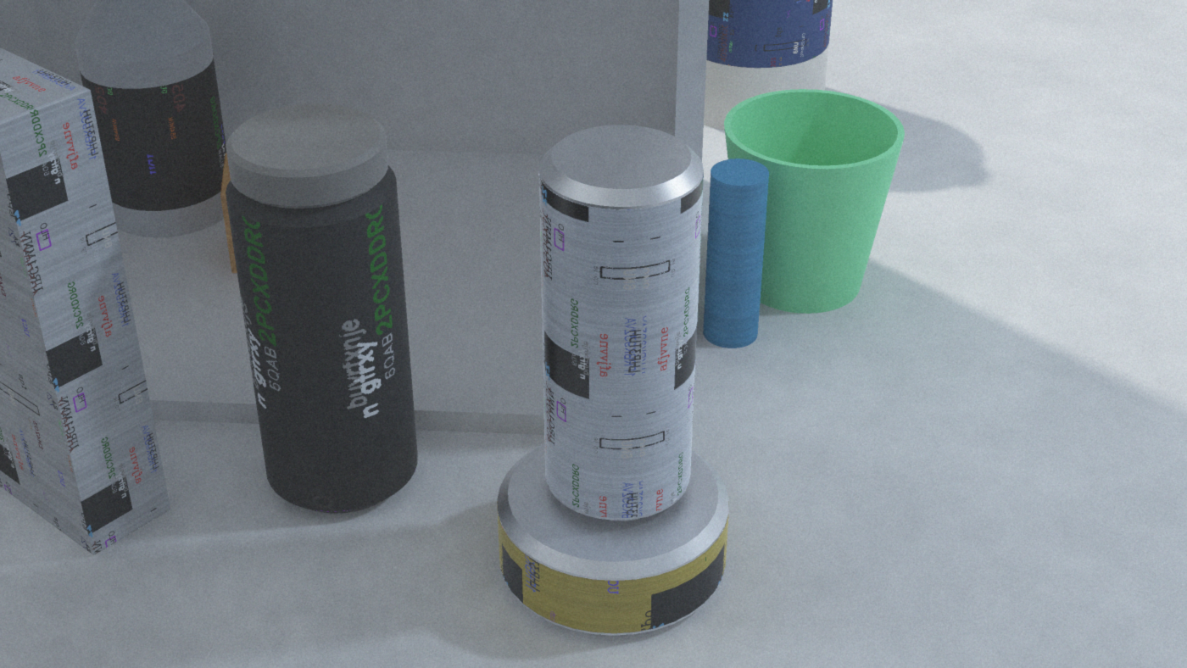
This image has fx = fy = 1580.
**need distance the cup at 816,200 to the jar at 324,304**
24.2 cm

**Width across the jar at 324,304, please.**
5.9 cm

**Please tell me whether the jar at 324,304 or the cylinder at 735,252 is farther from the camera.**
the cylinder

